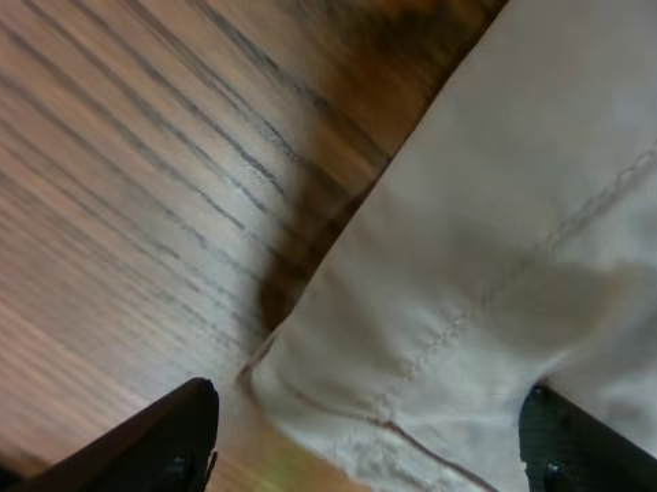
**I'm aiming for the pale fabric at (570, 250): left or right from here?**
right

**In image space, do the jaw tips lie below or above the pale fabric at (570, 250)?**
below

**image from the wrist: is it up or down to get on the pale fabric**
up

